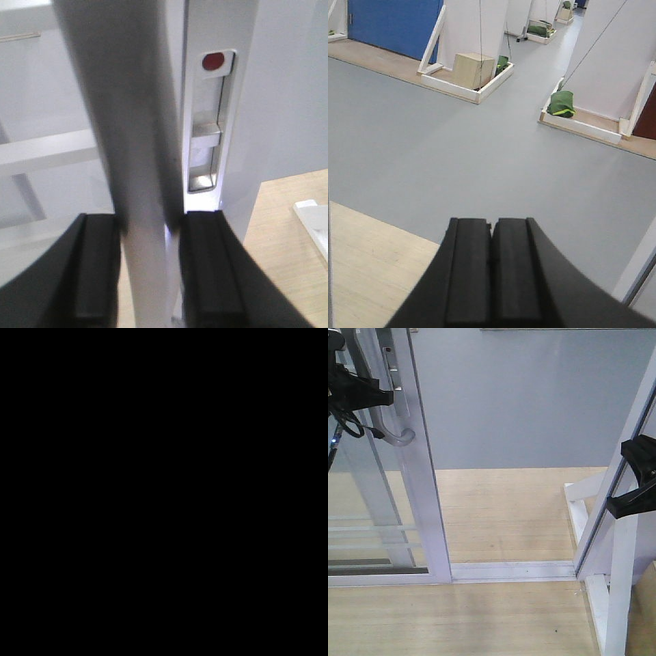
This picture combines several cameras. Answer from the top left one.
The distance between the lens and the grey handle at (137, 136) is 8.6 cm.
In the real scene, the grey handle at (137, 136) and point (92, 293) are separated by 4.0 cm, point to point.
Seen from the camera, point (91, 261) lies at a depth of 9.1 cm.
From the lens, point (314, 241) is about 110.8 cm away.
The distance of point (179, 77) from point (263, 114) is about 7.9 cm.
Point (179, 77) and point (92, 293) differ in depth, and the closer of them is point (92, 293).
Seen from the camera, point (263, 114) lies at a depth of 26.4 cm.
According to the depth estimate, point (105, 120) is 8.2 cm from the camera.
